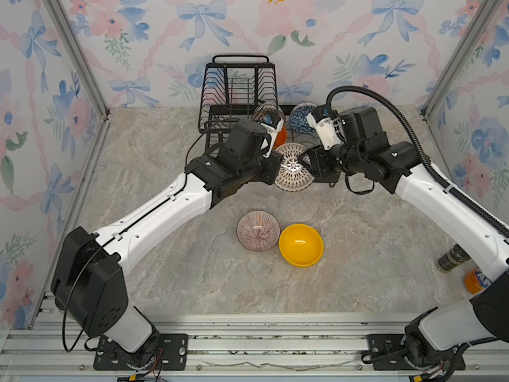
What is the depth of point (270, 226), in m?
0.916
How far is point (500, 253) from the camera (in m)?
0.437
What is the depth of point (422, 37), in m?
1.044
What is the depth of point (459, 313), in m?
0.547
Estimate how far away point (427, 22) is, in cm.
101.3
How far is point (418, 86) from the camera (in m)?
1.195
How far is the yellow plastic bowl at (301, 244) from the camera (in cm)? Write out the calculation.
Physical size ~ 11.4 cm
Edges: (279, 244), (323, 244)
Apparent size = 323 - 279 = 44 px
Focal length ~ 340 px
Distance from the camera = focal length * physical size / apparent size = 340 * 11.4 / 44 = 88.1 cm
